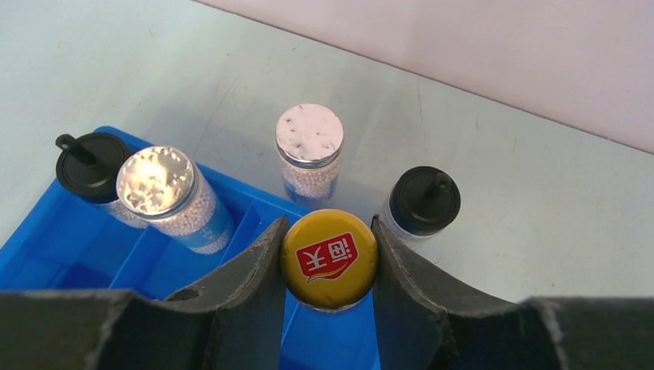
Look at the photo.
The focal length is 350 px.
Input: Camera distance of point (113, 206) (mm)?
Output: 329 mm
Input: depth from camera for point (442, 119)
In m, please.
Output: 0.48 m
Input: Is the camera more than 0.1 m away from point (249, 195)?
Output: yes
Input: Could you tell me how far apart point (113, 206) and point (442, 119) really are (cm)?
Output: 40 cm
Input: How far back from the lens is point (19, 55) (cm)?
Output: 48 cm
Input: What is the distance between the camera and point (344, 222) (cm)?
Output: 12 cm
